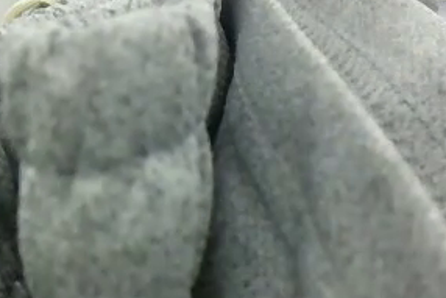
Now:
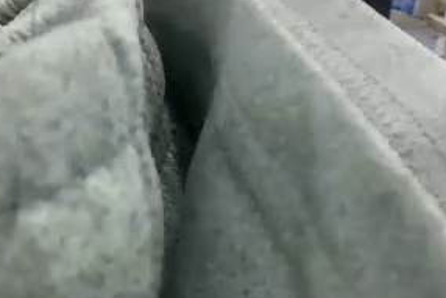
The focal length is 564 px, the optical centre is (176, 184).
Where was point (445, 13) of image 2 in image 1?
out of view
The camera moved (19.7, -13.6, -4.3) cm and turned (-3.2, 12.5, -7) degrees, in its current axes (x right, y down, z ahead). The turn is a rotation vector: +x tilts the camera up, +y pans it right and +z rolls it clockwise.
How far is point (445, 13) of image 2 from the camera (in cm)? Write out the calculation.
Match in image 1: out of view, so can't triangulate
Estimated depth ≈ 524.0 cm
